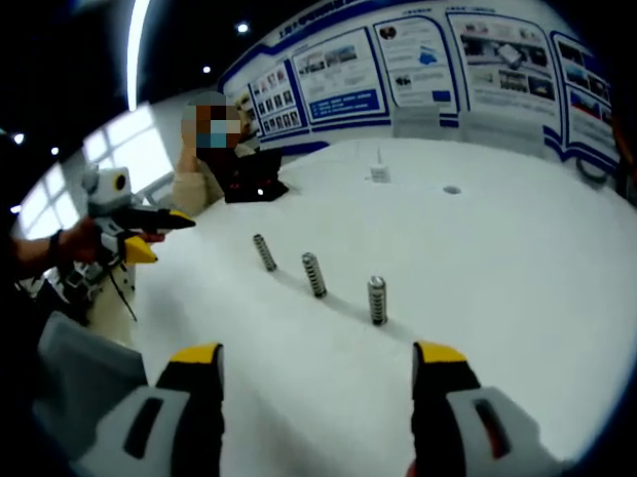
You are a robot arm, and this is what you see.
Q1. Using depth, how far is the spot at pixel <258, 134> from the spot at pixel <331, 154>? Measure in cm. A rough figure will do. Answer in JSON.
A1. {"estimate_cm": 325}

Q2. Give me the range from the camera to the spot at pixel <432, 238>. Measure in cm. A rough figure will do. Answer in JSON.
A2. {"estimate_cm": 28}

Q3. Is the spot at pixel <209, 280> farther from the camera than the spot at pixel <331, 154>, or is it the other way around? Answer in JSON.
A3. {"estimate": "spot at pixel <331, 154>"}

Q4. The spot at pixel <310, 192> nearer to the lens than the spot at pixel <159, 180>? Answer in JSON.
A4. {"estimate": true}

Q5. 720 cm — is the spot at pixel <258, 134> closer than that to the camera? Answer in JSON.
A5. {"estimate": true}

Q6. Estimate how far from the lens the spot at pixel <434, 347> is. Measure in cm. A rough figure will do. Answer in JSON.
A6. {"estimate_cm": 10}

